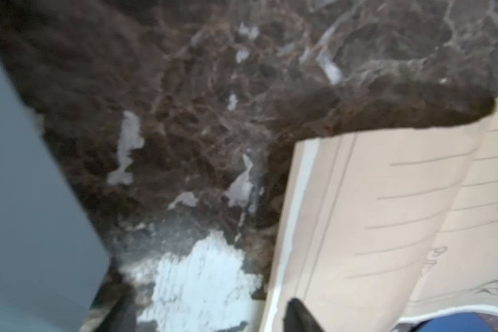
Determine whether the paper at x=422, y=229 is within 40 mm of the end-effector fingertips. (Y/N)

N

